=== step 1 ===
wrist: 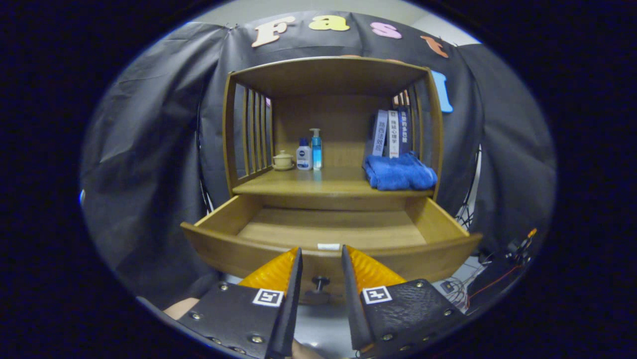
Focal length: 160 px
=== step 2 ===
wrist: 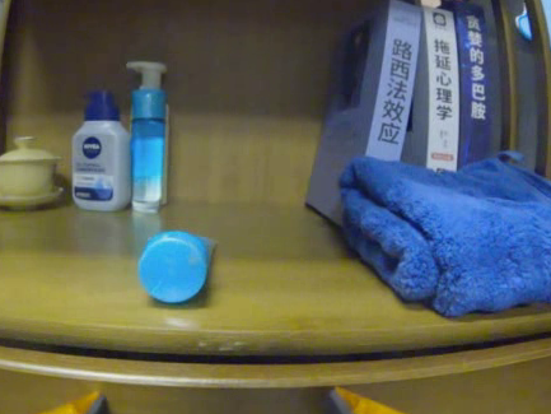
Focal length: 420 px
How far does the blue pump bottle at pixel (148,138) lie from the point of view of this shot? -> about 42.5 cm
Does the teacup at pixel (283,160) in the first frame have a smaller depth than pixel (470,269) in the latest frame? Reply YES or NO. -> NO
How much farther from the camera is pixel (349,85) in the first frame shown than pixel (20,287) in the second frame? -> 31.6 cm
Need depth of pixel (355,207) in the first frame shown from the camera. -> about 51.2 cm
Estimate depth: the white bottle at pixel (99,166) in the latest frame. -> about 40.5 cm
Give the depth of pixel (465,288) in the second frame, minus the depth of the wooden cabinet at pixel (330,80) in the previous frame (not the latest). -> -26.2 cm
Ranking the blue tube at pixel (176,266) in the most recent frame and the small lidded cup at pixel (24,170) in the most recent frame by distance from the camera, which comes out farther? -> the small lidded cup
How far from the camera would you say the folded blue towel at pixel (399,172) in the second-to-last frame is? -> about 35.4 cm
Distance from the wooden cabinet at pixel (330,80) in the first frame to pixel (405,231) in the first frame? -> about 59.4 cm
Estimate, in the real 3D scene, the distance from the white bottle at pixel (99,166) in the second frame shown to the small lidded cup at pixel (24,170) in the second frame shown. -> about 8.2 cm
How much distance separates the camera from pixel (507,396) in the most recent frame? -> about 16.4 cm
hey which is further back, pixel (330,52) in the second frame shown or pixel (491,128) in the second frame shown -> pixel (330,52) in the second frame shown
